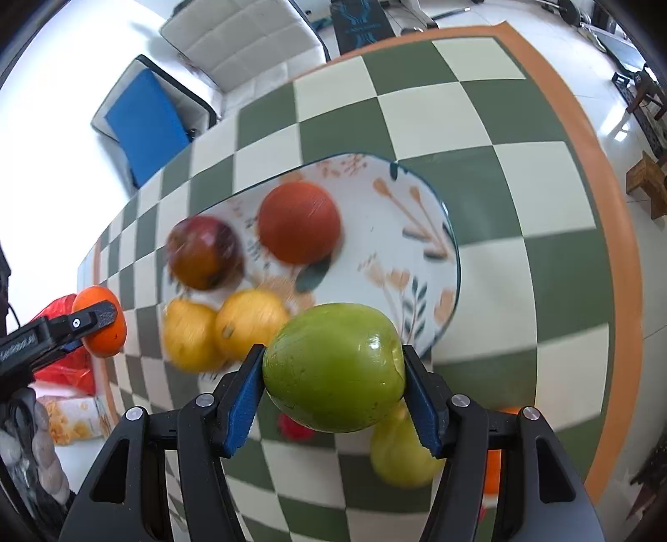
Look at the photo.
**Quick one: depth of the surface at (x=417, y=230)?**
155 mm

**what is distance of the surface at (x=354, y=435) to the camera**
179 mm

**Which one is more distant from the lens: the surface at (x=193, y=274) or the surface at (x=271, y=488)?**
the surface at (x=271, y=488)

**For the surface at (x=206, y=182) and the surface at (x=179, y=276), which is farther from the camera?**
the surface at (x=206, y=182)

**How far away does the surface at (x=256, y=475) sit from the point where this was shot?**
215 mm

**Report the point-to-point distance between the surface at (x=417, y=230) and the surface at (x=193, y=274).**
162 mm

